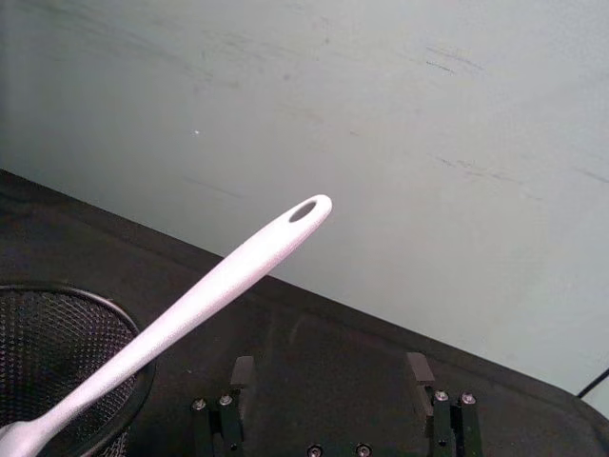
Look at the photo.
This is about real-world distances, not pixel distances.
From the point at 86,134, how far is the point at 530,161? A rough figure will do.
81 centimetres
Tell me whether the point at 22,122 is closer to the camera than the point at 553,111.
no
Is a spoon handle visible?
yes
